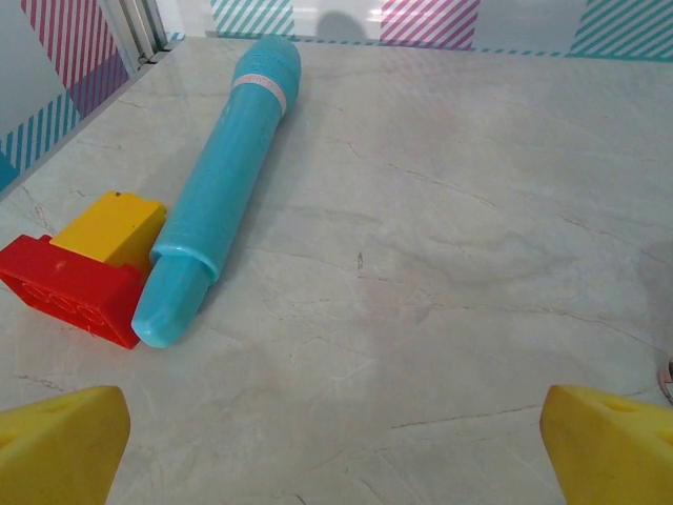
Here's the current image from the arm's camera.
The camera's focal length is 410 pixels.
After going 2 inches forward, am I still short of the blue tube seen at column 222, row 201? yes
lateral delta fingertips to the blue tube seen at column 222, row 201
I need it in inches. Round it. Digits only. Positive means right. -2
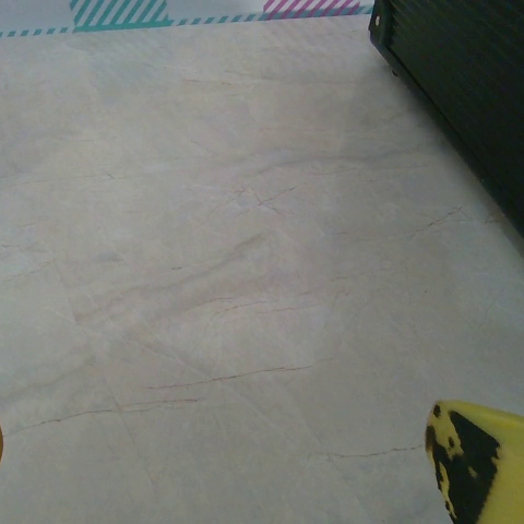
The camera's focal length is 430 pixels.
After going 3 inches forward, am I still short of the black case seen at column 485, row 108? yes
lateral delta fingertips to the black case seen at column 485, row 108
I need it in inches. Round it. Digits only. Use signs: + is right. 5
